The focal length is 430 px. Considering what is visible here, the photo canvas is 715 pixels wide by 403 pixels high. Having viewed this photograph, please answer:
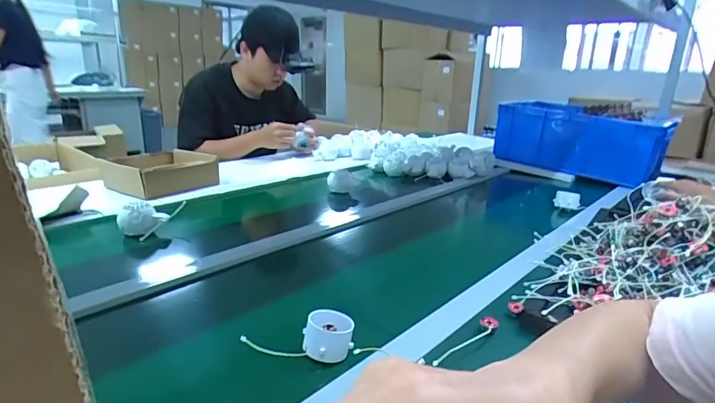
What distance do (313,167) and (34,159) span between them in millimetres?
968

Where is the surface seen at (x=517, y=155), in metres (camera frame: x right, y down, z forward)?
(0.535, -0.154, 1.430)

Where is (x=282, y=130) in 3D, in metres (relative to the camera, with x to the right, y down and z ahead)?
(-0.255, -0.240, 1.450)

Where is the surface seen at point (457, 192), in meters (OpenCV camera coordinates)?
(0.277, -0.025, 1.192)

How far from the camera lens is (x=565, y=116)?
134.9 centimetres

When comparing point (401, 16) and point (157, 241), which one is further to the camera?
point (401, 16)

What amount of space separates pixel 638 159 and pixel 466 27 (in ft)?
2.635

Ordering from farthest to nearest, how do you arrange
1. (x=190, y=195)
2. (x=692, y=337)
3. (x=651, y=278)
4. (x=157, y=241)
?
1. (x=190, y=195)
2. (x=157, y=241)
3. (x=651, y=278)
4. (x=692, y=337)

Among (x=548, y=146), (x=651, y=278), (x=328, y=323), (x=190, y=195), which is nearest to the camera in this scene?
(x=328, y=323)

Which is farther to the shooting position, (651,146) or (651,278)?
(651,146)

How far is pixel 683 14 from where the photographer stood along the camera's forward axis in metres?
1.351

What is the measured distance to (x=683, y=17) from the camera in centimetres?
136.2

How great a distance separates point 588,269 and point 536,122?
923 mm

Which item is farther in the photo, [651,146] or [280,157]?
[280,157]

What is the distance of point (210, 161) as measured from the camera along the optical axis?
1093mm

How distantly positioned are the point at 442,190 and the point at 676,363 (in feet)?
2.987

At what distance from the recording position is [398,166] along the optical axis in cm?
130.2

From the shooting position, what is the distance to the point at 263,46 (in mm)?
1426

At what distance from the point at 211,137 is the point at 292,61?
0.378 metres

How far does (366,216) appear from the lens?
922mm

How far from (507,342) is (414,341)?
0.107 meters

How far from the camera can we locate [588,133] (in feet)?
4.311

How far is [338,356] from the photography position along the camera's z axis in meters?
0.450
